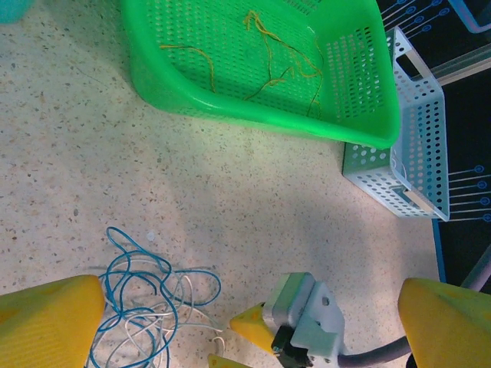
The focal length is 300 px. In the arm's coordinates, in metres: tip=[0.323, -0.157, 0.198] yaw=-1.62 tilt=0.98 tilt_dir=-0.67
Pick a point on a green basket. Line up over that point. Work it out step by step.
Green basket: at (231, 107)
Going straight down, the gripper lands at: (93, 275)
Offset right in the image ≈ 0.053 m
Offset up in the image ≈ 0.122 m
Image right, in the arm's axes = (cos(yaw), sin(yaw)) = (cos(-1.62), sin(-1.62)) = (-0.049, -0.999)
Image up, in the arm's axes = (-sin(yaw), cos(yaw)) = (0.999, -0.049)
Move = offset right × image right + offset up × image up = 0.053 × (-0.049, -0.999) + 0.122 × (0.999, -0.049) = (0.119, -0.059) m
Target = tip + move = (0.323, -0.157) + (0.119, -0.059) = (0.442, -0.216) m
Distance to move = √(0.119² + (-0.059)²) = 0.133 m
Lined up before the move (within 0.02 m)? 0.133 ≥ 0.02, so no
